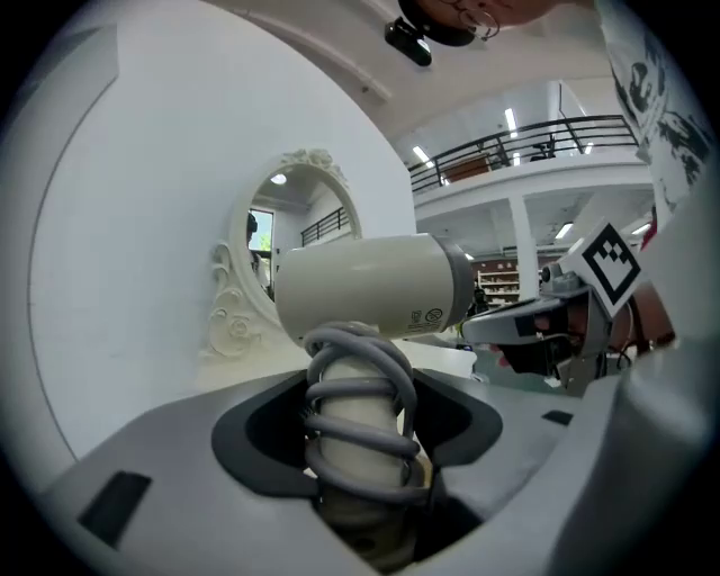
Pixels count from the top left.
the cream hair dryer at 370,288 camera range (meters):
0.092
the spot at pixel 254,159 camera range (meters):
0.425
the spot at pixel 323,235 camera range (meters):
0.661
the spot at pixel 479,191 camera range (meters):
2.199
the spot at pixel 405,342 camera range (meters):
0.850
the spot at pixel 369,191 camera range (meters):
0.820
